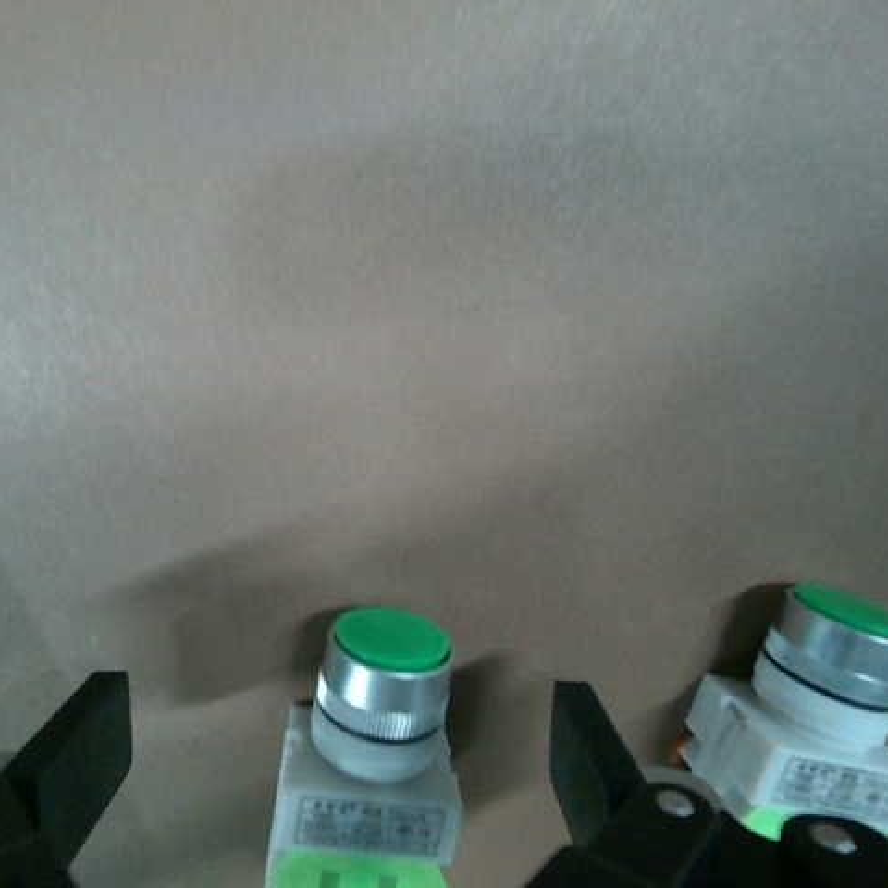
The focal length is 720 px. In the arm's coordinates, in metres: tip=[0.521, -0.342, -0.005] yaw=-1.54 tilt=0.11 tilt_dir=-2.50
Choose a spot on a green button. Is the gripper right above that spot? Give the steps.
Green button: pixel (391, 639)
Where the gripper would land: (342, 723)
Gap right in the image ≈ 0.011 m
Gap up in the image ≈ 0.027 m
Image right, in the arm's axes = (cos(yaw), sin(yaw)) = (cos(-1.54), sin(-1.54)) = (0.031, -1.000)
Image up, in the arm's axes = (-sin(yaw), cos(yaw)) = (1.000, 0.031)
Move = gap right × image right + gap up × image up = 0.011 × (0.031, -1.000) + 0.027 × (1.000, 0.031) = (0.027, -0.010) m
Target = tip + move = (0.521, -0.342) + (0.027, -0.010) = (0.548, -0.352) m
Length of the move = √(0.027² + (-0.010)²) = 0.029 m
Lined up (within 0.02 m)? 0.029 ≥ 0.02, so no
